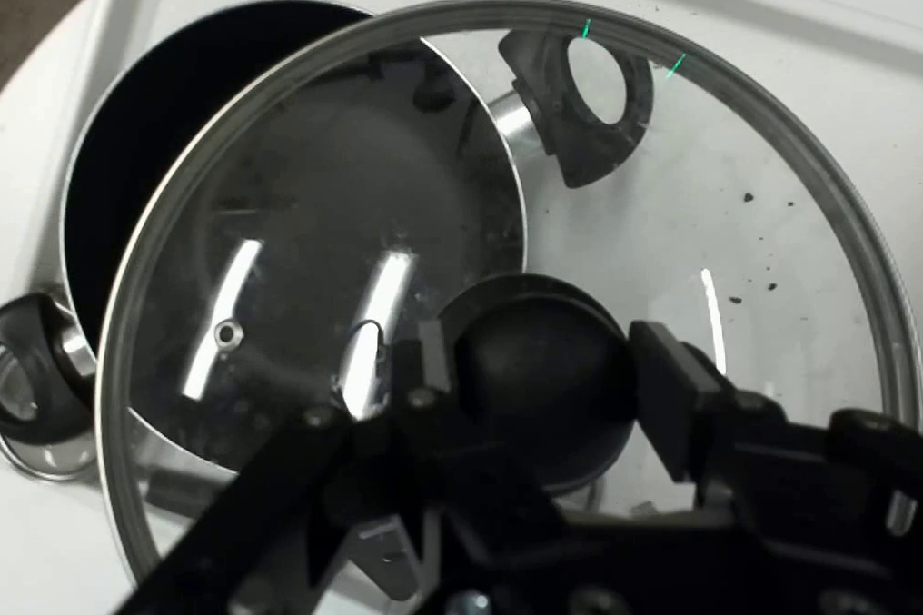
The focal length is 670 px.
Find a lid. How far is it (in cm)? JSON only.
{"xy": [328, 186], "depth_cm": 22.9}
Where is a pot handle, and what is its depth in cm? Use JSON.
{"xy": [17, 332], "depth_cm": 36.0}
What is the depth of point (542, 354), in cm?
16.5
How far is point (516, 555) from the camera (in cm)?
8.2
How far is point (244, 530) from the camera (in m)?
0.091
